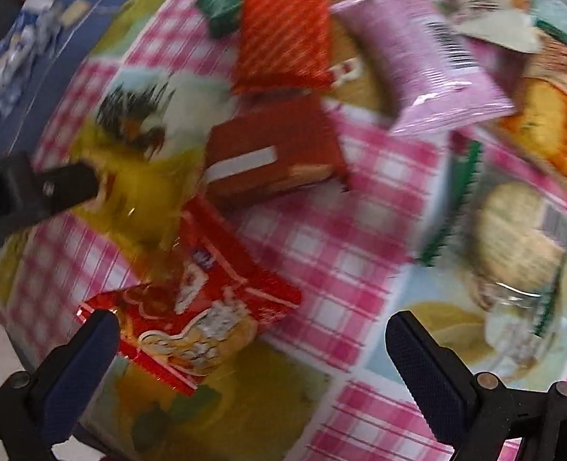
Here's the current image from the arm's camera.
Operator: Would you say point (230, 46) or point (374, 247) is farther from the camera?
Robot: Farther: point (230, 46)
Operator: Depth of point (500, 355) from the viewer?
Robot: About 12.5 centimetres.
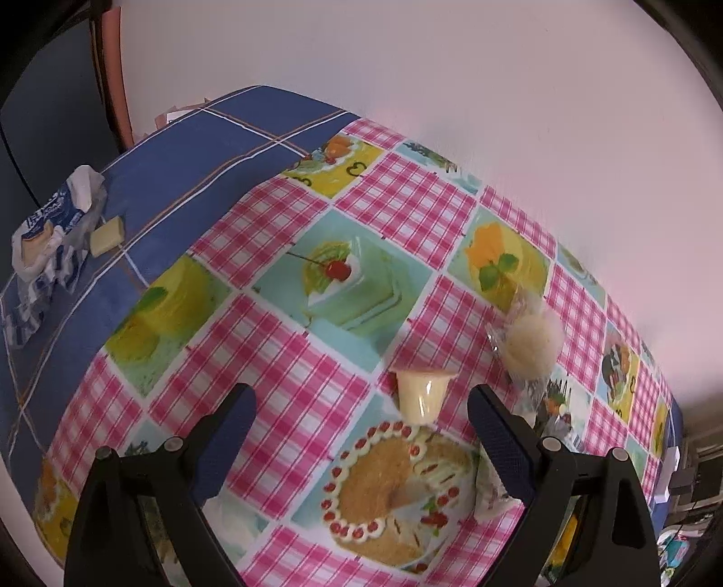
Operator: Would you say point (263, 464) or point (244, 206) is farther from the camera?
Robot: Farther: point (244, 206)
Operator: Depth of point (580, 444) from the viewer?
Robot: About 17.8 centimetres.
